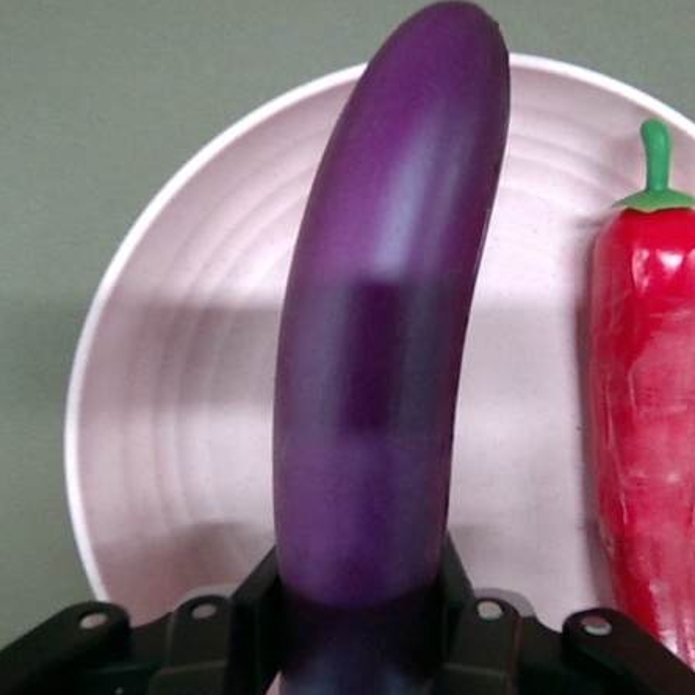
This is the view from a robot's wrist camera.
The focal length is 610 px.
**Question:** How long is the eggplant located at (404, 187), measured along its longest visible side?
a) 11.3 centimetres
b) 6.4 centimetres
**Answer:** a

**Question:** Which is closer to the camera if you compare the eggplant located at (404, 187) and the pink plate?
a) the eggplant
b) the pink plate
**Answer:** a

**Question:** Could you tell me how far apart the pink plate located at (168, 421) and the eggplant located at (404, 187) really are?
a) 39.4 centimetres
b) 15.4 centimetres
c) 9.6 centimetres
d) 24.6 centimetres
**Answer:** c

